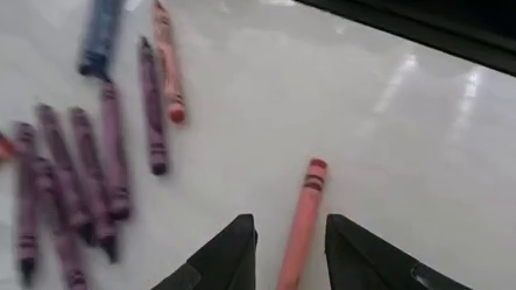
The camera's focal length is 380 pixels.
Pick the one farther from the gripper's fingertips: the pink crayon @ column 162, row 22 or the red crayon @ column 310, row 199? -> The pink crayon
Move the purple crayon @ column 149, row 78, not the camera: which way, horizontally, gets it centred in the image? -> Right
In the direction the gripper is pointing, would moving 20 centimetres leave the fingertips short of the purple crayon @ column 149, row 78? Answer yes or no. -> No
